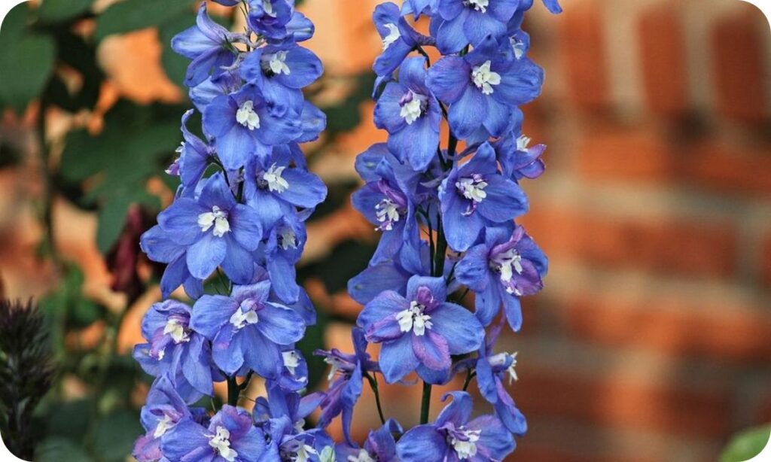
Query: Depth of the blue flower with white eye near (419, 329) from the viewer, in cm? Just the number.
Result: 80.3
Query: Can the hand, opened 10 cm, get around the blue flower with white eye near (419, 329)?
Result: yes
